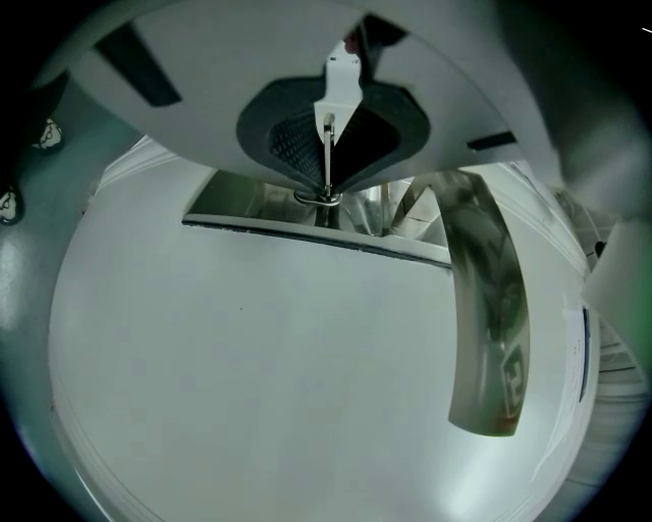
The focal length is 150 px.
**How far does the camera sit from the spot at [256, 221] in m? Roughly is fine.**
0.10 meters.

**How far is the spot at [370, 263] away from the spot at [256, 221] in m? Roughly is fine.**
0.09 meters.

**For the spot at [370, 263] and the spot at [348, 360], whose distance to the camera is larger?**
The spot at [370, 263].

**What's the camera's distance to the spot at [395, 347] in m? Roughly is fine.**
0.08 meters.

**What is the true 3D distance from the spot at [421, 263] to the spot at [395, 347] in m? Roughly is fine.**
0.06 meters.

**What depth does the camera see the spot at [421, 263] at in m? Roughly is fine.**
0.11 meters.

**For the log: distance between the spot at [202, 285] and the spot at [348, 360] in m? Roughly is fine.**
0.11 meters.

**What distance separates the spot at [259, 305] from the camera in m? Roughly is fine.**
0.09 meters.

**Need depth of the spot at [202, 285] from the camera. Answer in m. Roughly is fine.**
0.09 meters.

